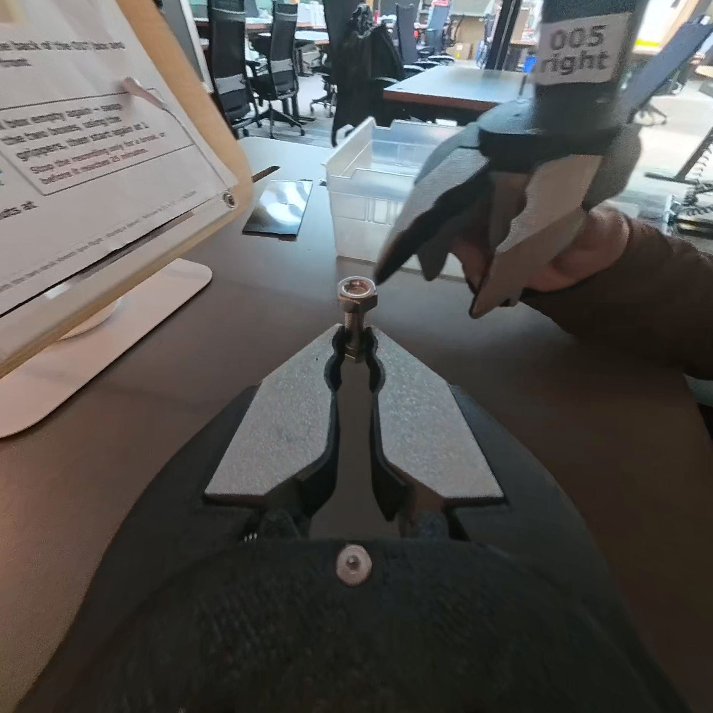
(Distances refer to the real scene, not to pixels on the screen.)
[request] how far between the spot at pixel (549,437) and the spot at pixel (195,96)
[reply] Roughly 40.0 centimeters.
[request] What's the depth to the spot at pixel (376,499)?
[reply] Somewhere near 18.1 centimeters.
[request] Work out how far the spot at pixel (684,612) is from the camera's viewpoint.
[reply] The camera is 15.5 centimeters from the spot at pixel (684,612).
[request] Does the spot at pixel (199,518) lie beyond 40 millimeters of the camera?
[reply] yes
